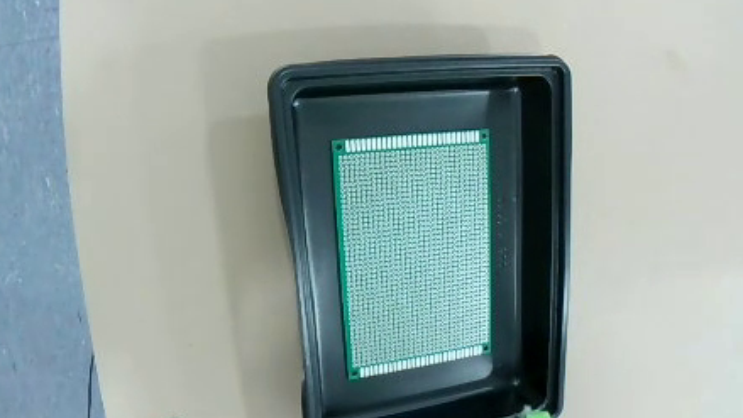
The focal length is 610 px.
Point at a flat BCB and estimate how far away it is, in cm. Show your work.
Position in the image: (417, 254)
Edges: (410, 133), (423, 366)
Size in pixels = sqrt((423 - 410)^2 + (366 - 133)^2) = 233 px
Actual size: about 12.0 cm
Depth = focal length * actual size / size in pixels = 610 * 12.0 / 233 = 31.4 cm
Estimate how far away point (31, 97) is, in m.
1.01
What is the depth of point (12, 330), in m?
1.09
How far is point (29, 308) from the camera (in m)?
1.09
